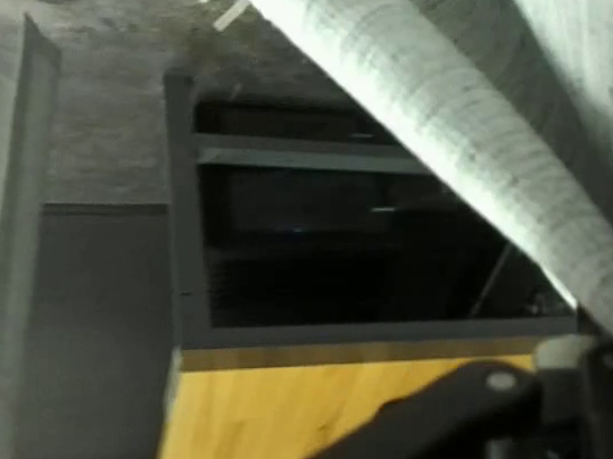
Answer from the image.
farther-by point <234, 272> vs point <475, 386> (m): 1.7
point <482, 288> depth (from camera) (m): 2.2
lens-to-point <350, 444> distance (m): 0.1
camera-to-point <215, 202> distance (m): 1.9
camera-to-point <209, 197> distance (m): 1.9
point <98, 240> camera distance (m): 2.5
